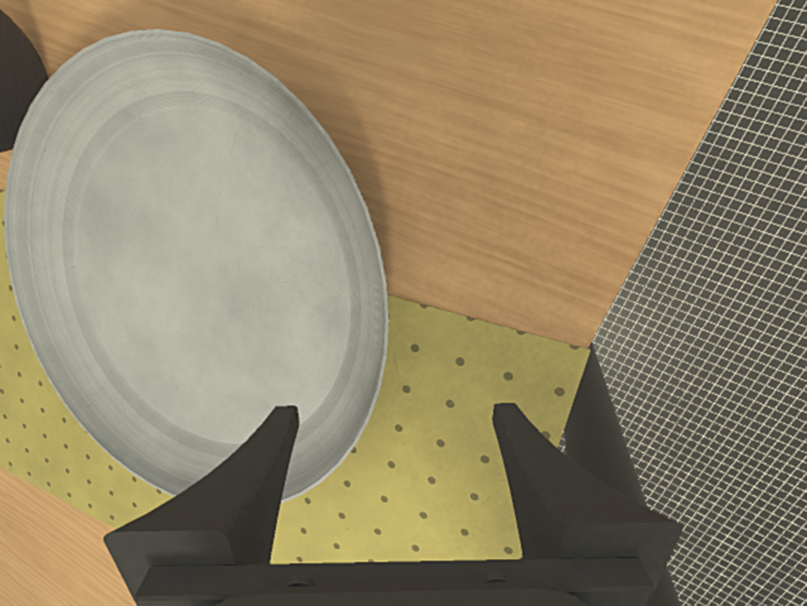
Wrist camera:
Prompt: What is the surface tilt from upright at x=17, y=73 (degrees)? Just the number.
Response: 0

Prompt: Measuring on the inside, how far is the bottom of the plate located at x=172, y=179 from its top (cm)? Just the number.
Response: 2.3

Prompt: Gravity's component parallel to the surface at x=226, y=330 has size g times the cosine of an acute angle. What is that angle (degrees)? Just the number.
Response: 90

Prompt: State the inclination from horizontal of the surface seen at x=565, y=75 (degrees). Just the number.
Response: 0

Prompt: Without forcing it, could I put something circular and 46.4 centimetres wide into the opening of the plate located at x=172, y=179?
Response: nope

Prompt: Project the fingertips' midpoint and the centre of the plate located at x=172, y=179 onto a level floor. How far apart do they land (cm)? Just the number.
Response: 15.6

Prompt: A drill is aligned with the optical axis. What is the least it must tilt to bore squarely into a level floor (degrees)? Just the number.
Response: 23

